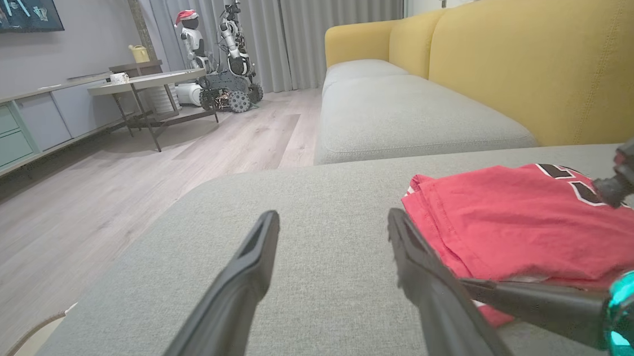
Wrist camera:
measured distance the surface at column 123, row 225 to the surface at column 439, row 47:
169.2 cm.
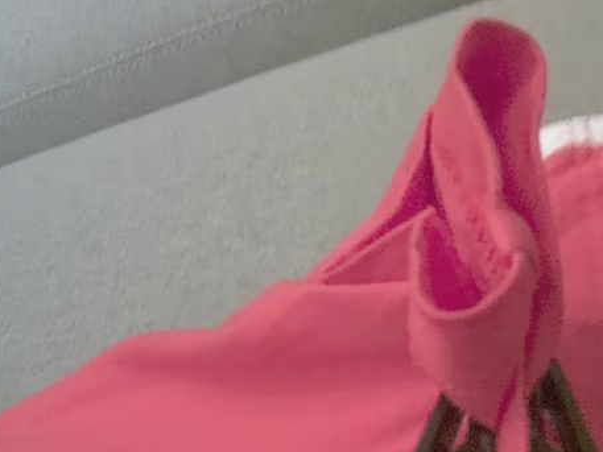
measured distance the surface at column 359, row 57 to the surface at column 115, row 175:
13.4 cm.
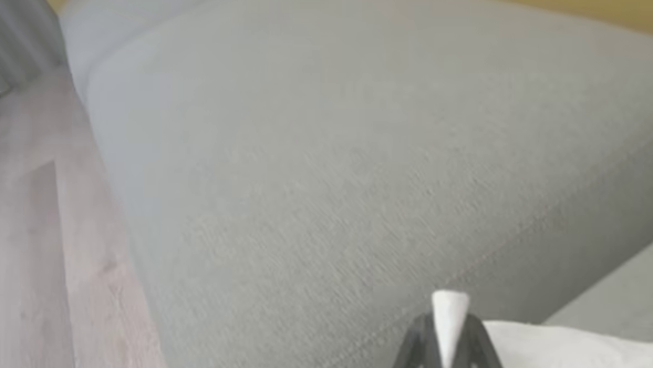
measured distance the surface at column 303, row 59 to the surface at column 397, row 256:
41.9 cm.
